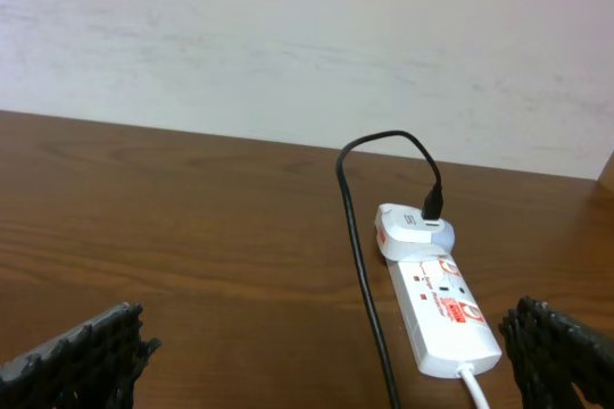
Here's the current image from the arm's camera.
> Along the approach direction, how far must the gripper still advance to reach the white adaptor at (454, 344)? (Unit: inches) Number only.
5.3
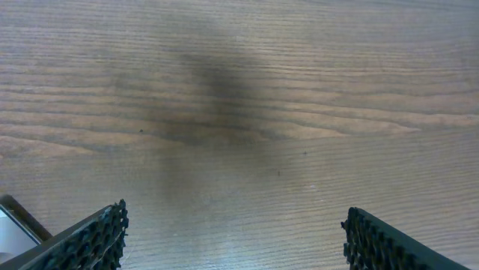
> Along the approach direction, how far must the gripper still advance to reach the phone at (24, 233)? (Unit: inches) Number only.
2.7
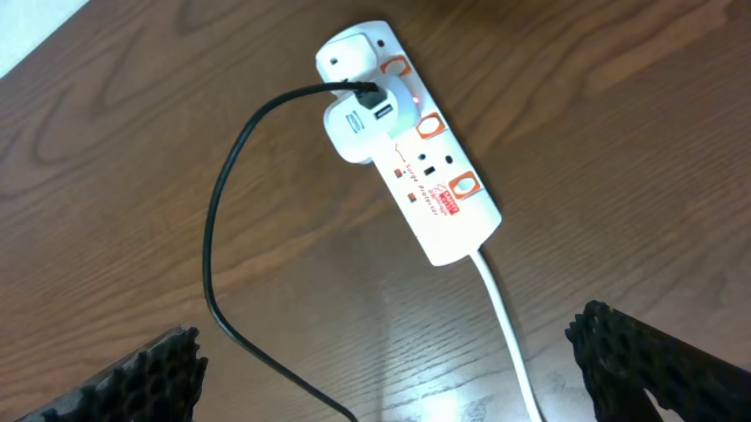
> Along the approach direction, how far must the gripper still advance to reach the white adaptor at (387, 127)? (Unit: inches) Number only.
7.8
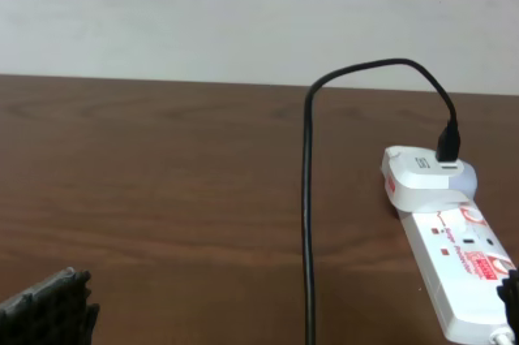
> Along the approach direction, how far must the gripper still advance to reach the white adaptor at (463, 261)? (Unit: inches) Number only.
6.6
